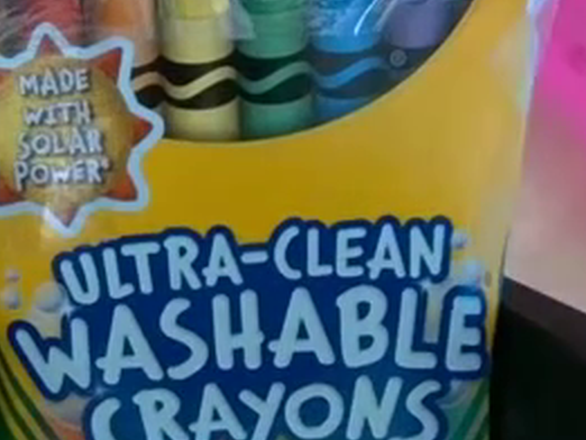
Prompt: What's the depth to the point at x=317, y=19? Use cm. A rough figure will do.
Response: 8

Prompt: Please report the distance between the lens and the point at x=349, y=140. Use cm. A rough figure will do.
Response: 8

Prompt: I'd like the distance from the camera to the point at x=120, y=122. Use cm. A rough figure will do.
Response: 8

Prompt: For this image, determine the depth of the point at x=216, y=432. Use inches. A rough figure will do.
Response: 3

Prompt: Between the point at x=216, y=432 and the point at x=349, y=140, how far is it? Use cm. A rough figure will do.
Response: 4

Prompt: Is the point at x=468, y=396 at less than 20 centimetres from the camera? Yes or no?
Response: yes

